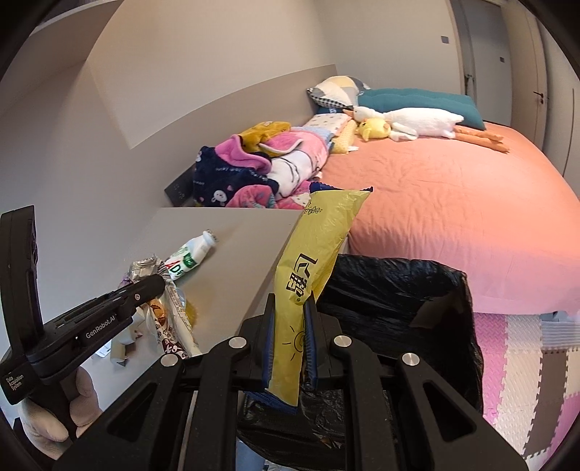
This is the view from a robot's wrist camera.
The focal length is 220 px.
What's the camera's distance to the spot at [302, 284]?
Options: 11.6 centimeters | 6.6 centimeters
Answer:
11.6 centimeters
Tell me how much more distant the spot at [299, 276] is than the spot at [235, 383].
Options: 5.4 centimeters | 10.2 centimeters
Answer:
5.4 centimeters
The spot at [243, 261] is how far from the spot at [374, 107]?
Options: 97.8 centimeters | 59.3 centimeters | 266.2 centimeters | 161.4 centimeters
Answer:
161.4 centimeters
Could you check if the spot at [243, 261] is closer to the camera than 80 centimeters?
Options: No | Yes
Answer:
Yes
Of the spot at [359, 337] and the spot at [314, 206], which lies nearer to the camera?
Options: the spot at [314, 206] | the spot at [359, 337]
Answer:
the spot at [314, 206]
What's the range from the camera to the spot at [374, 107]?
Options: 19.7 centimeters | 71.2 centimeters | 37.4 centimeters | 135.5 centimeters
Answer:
135.5 centimeters
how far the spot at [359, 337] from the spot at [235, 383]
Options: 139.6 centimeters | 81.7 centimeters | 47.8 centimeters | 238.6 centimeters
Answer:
47.8 centimeters
